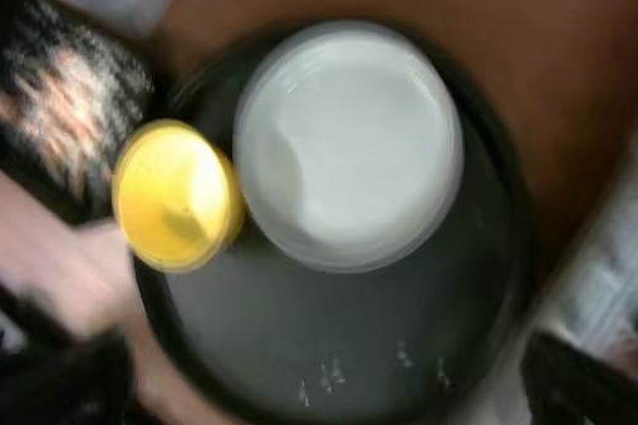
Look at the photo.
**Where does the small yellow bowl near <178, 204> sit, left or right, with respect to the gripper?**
left

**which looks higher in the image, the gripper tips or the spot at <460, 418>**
the gripper tips

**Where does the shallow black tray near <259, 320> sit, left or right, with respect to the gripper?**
left

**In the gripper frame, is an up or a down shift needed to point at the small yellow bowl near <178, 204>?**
down

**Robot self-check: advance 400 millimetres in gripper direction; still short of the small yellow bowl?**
no

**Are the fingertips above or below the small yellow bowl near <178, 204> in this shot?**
below

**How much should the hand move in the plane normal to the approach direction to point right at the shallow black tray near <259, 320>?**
59 millimetres to the left / 189 millimetres down

